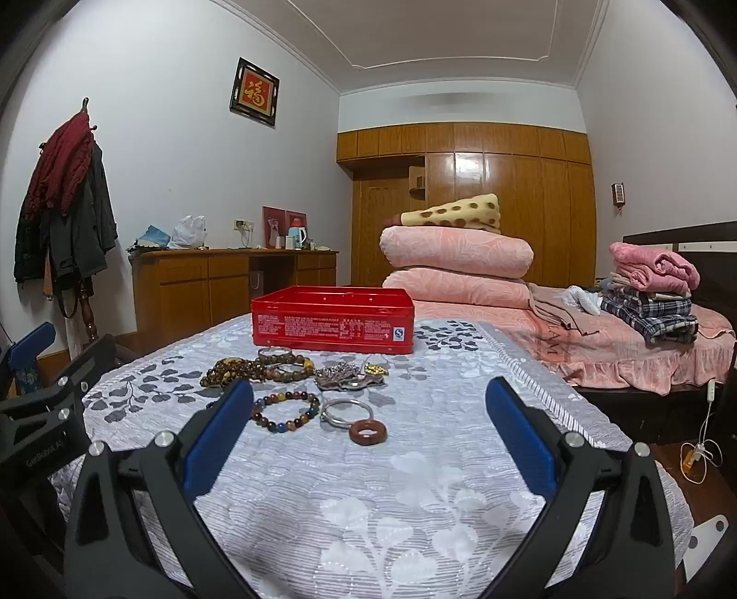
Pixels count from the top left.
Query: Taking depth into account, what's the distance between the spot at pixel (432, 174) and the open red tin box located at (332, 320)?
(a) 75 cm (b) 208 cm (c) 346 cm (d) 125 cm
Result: c
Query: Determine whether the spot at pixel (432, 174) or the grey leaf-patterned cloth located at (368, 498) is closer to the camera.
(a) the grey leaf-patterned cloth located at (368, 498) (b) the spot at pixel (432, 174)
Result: a
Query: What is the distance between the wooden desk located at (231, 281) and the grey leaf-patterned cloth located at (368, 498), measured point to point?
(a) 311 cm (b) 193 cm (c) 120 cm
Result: b
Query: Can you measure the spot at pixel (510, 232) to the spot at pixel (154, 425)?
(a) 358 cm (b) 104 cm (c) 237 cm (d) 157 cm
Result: a
